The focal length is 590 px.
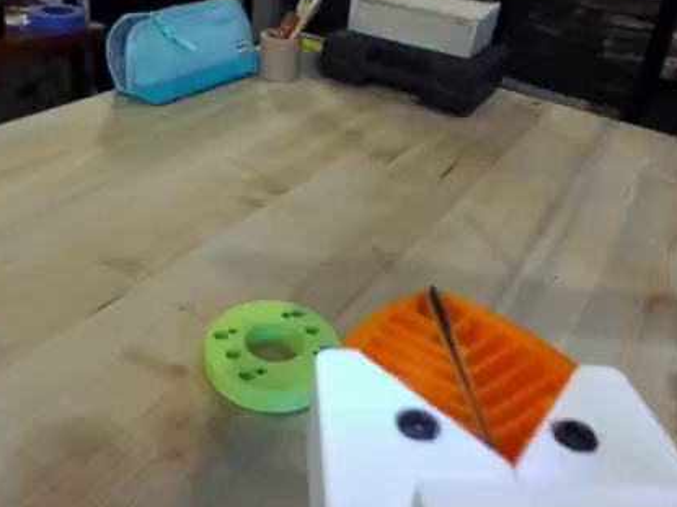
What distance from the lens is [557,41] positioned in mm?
1634

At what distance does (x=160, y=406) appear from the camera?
13.75 inches

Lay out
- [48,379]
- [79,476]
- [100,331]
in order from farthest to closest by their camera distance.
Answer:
[100,331] > [48,379] > [79,476]

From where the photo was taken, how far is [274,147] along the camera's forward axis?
2.227 feet

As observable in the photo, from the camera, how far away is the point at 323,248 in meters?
0.519

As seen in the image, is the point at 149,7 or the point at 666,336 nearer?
the point at 666,336

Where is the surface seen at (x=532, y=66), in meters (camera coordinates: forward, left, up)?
(1.698, -0.527, 0.513)

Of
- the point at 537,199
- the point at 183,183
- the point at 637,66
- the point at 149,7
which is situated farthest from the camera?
the point at 149,7

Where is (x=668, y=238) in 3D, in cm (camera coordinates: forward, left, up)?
(61.6, -32.3, 1.4)

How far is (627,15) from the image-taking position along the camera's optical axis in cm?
150.6

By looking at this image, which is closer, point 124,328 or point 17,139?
point 124,328

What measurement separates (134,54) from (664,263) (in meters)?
0.607

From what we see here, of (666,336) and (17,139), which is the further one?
(17,139)

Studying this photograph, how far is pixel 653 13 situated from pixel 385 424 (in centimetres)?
164.6

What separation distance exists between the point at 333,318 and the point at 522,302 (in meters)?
0.161

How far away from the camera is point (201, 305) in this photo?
1.417 feet

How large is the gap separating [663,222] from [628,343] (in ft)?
0.770

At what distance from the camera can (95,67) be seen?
7.677ft

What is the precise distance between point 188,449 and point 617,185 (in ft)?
1.923

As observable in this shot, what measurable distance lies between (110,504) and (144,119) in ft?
1.662

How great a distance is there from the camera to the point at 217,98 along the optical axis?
0.782 m

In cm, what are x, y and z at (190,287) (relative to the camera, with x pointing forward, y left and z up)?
(44.8, 11.4, -2.6)

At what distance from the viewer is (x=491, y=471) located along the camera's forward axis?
106 mm
